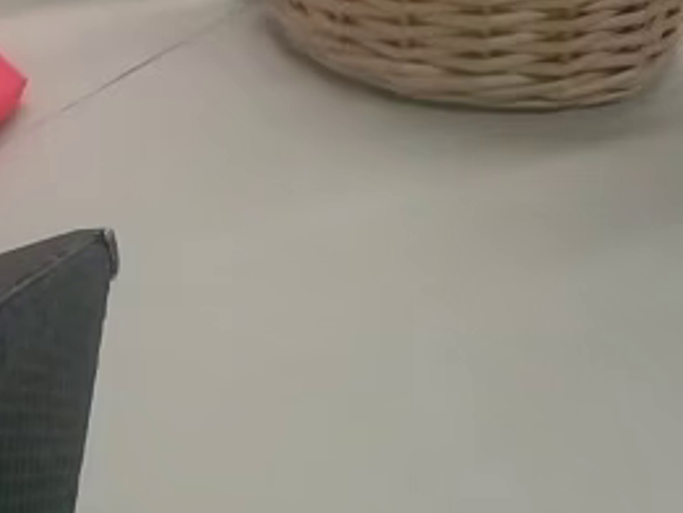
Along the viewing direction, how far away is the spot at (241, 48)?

474mm or so.

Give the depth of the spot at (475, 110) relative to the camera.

It's 432mm away.

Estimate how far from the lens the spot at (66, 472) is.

Its depth is about 88mm.

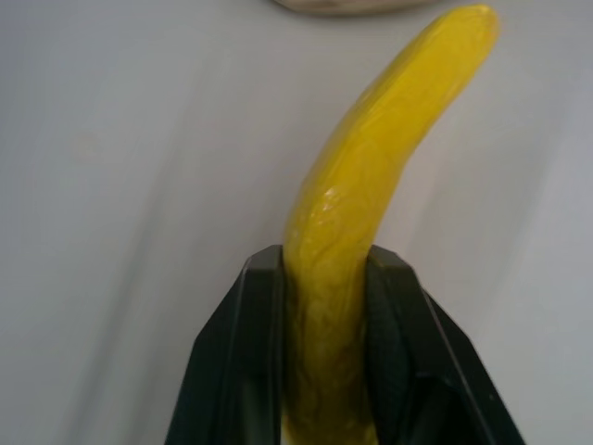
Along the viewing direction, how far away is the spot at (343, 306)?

73mm or so.

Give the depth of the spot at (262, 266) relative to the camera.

It's 73mm away.

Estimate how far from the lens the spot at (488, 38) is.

Its depth is about 93mm.

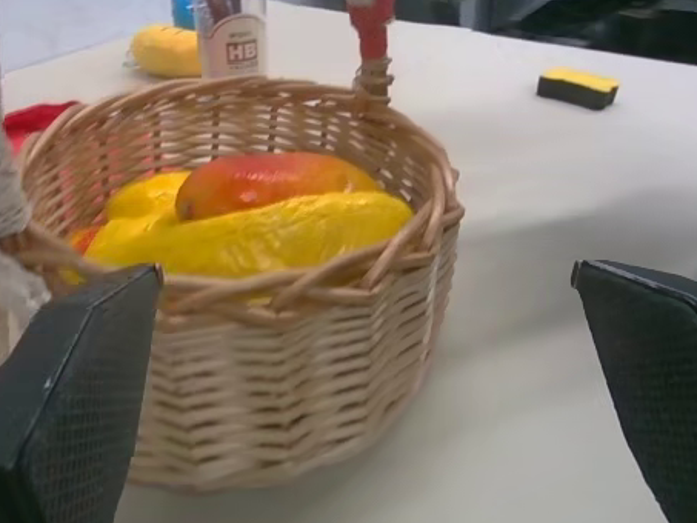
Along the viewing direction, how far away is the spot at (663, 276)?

90mm or so.

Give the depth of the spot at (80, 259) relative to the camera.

It's 169mm away.

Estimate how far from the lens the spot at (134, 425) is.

Its depth is about 84mm.

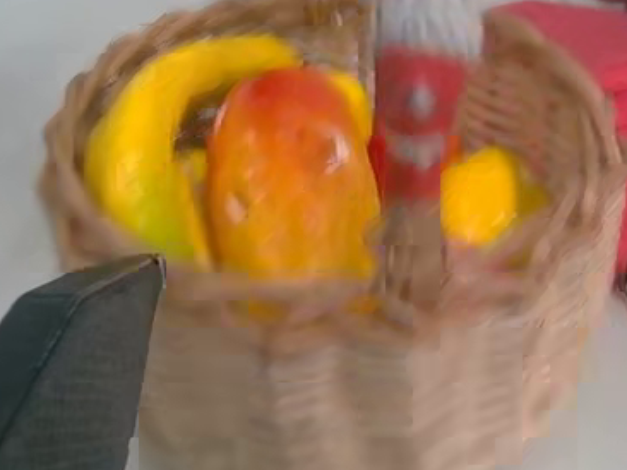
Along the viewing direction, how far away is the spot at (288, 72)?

232mm or so.

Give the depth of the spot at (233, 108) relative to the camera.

It's 222mm away.

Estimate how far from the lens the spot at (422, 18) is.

Its depth is about 105mm.

